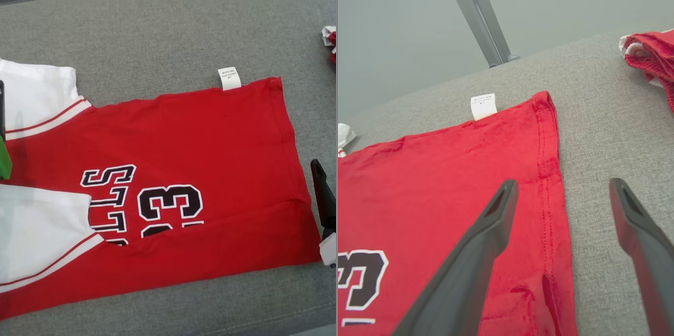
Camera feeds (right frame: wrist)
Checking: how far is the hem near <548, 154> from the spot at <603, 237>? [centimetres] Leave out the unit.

8.0

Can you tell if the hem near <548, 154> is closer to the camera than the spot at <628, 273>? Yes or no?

no

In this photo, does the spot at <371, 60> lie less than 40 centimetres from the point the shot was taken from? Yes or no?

no

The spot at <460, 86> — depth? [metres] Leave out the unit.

0.351

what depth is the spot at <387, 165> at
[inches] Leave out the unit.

10.8

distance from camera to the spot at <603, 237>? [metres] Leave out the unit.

0.141

